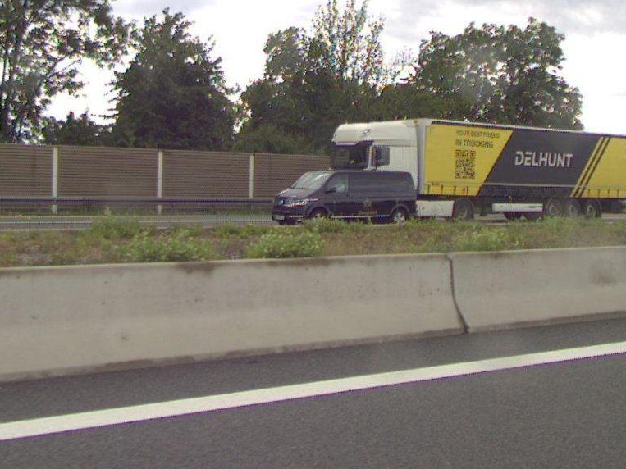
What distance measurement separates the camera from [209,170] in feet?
125

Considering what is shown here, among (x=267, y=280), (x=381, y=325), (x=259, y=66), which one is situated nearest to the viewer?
(x=267, y=280)

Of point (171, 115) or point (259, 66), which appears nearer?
point (171, 115)

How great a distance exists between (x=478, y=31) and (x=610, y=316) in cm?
5216

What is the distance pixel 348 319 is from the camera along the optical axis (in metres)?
7.86

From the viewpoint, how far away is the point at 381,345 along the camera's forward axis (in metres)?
7.62

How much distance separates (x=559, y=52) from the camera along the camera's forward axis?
58601 millimetres

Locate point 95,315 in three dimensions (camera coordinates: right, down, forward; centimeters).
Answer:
(-175, 63, 638)

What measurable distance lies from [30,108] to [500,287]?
3349cm

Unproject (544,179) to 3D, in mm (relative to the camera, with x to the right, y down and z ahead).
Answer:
(10028, -2369, 36999)

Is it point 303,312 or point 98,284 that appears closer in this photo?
point 98,284

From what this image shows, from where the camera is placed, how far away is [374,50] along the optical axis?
52258 millimetres

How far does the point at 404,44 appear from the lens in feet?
159

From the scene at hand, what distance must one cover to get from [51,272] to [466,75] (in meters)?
55.8

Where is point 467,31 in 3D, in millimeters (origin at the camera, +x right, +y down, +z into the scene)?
(10819, -13891, 58367)

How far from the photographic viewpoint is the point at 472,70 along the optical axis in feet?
191

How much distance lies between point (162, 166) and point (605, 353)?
30573 mm

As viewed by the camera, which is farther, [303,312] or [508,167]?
[508,167]

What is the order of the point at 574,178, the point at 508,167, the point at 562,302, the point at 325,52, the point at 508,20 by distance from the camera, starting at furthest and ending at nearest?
the point at 508,20 → the point at 325,52 → the point at 574,178 → the point at 508,167 → the point at 562,302

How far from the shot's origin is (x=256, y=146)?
39639mm

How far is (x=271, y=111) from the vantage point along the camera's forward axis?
47192 mm

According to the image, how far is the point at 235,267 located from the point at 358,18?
43.3 m

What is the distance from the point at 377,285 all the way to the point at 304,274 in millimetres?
929
